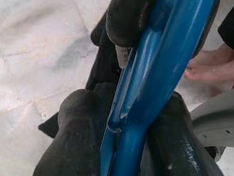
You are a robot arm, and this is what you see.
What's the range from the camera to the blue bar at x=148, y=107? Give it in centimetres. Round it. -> Looks like 7 centimetres.
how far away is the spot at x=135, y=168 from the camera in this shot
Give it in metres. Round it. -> The spot at x=135, y=168 sits about 0.08 metres away.
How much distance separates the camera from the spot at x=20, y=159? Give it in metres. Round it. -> The depth is 0.75 metres.
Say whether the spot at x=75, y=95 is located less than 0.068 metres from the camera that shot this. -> nope
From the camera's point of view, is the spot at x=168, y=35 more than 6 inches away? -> nope
